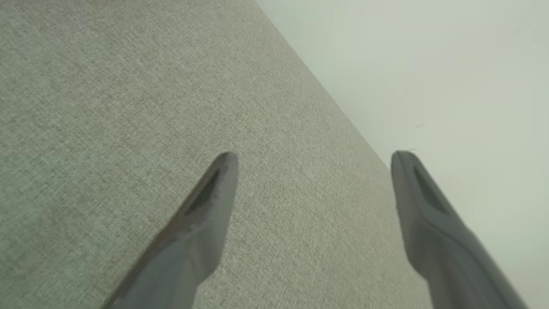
1. the surface at <526, 104> further than 300 millimeters from cam
Write 1 for yes and 0 for no.
1
2. What's the distance from my viewpoint to the surface at <504, 151> (mm)?
Depth: 609 millimeters.
3. Between the surface at <384, 256> and the surface at <504, 151>, what's the distance (mm)?
Somewhere around 414 millimeters.
4. Distance between the surface at <526, 104> and the surface at <53, 239> please
[mm]
~647 millimeters
